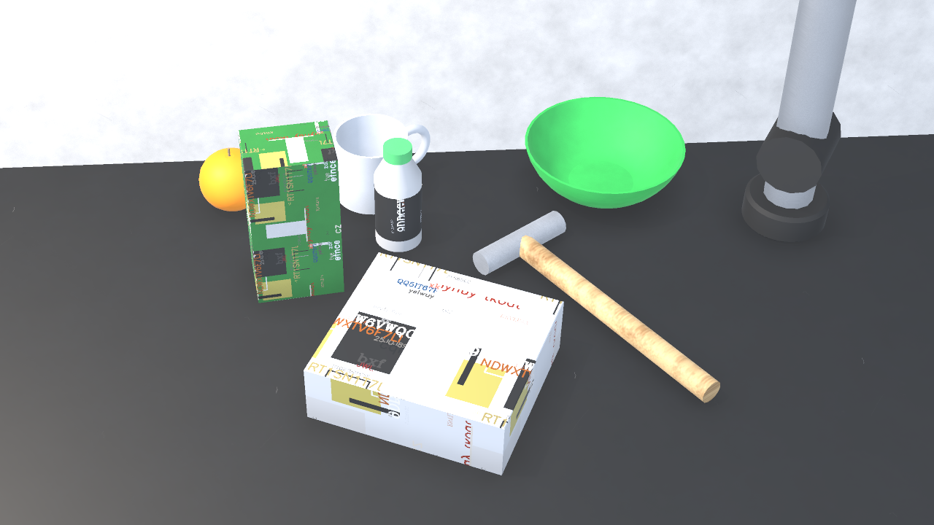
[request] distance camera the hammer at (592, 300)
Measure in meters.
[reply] 1.42 metres.
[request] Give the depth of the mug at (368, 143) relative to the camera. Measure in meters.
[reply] 1.58 metres.
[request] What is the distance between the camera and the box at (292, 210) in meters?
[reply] 1.36 metres.
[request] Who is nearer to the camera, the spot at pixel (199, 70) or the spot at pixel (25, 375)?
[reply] The spot at pixel (25, 375).
